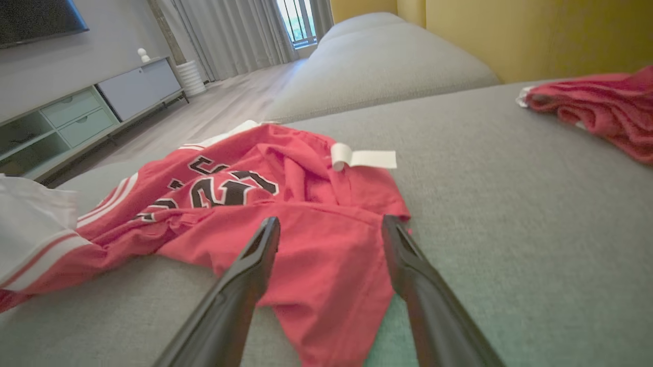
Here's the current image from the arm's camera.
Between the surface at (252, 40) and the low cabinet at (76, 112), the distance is 234 centimeters.
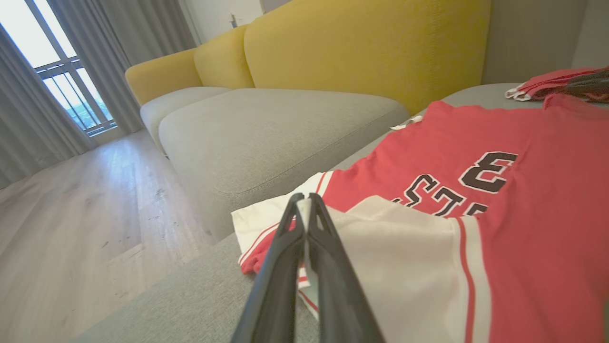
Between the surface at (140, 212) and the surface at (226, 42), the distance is 112 centimeters.
